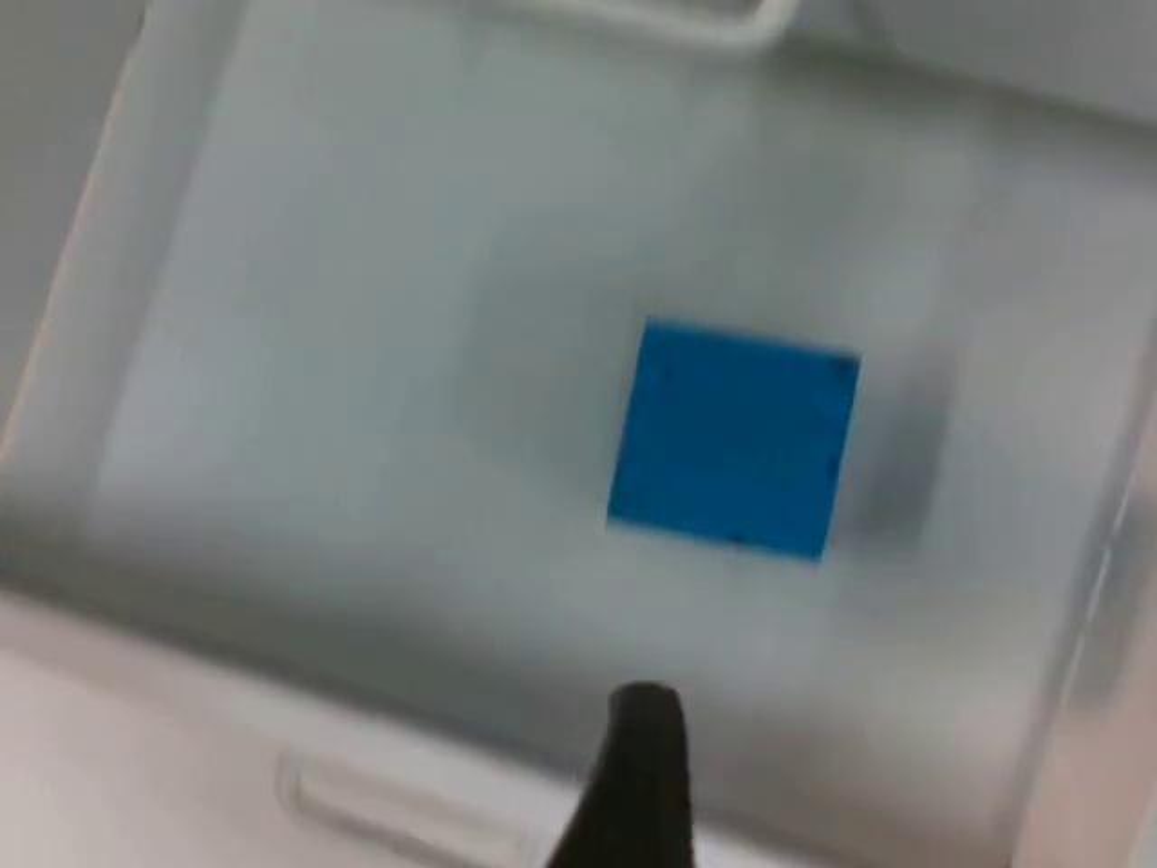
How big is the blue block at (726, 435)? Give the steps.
Actual size ~ 5.0 cm
Opposite edges: (628, 416), (841, 459)
Apparent size = sqrt((841 - 628)**2 + (459 - 416)**2) = 217 px
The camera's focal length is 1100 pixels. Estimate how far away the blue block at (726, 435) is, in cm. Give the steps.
Depth = focal length * actual size / apparent size = 1100 * 5.0 / 217 = 25.3 cm
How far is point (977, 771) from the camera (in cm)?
29.7
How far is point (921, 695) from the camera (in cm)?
30.1
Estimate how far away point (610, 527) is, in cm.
31.4
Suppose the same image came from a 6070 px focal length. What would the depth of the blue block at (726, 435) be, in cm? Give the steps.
Depth = focal length * actual size / apparent size = 6070 * 5.0 / 217 = 139.9 cm
